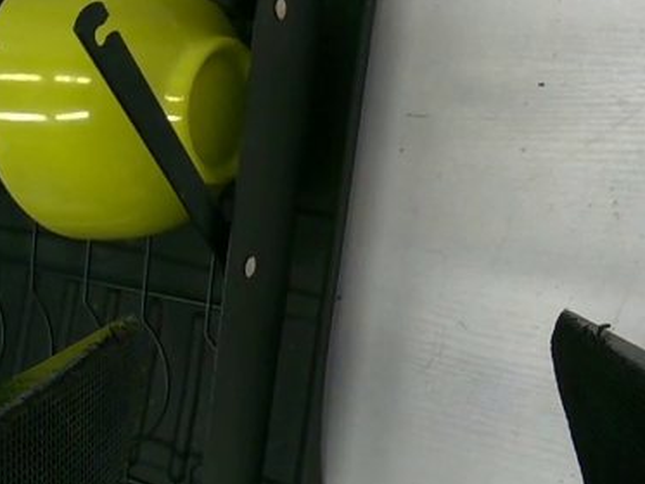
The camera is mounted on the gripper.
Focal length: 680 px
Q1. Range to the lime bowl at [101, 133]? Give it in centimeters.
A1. 21.5 cm.

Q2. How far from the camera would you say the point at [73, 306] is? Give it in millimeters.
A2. 374 mm.

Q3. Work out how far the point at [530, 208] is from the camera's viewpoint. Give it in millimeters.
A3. 290 mm.

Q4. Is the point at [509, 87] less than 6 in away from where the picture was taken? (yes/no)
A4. No.

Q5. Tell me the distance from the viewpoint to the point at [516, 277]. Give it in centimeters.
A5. 29.4 cm.

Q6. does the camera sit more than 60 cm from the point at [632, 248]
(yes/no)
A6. No.

